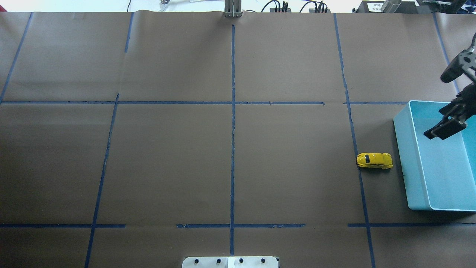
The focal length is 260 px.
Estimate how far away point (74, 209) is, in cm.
76.8
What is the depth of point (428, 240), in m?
0.75
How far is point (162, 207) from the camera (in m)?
0.77
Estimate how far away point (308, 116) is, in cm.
88.8
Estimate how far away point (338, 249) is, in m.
0.74
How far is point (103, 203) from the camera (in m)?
0.78
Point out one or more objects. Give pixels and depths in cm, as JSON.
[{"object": "metal cylinder weight", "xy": [388, 6], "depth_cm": 107.9}, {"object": "aluminium frame post", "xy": [233, 8], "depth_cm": 99.0}]
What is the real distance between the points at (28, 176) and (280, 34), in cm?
98.1
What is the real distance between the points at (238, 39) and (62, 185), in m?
0.77
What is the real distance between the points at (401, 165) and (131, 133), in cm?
87.2
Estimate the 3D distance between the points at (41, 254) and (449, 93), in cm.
139.6
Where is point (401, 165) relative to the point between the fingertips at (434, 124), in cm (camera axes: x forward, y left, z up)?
16.7, -2.1, -12.2
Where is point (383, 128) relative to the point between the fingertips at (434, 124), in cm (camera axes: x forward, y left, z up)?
21.6, 0.8, -0.8
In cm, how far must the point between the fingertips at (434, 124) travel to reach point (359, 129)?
23.0
